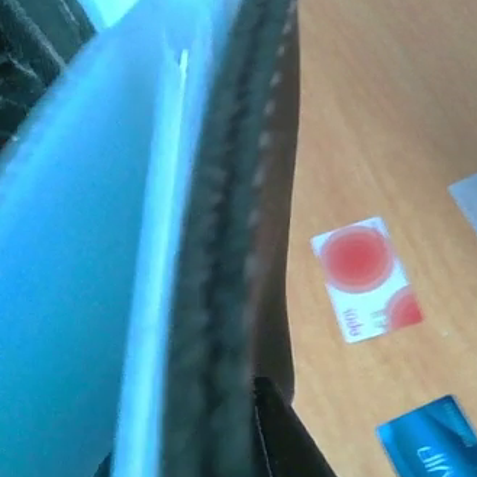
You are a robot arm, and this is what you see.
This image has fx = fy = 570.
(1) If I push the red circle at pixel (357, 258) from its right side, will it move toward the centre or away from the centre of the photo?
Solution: toward the centre
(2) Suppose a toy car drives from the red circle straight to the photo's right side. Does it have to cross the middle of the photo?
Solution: no
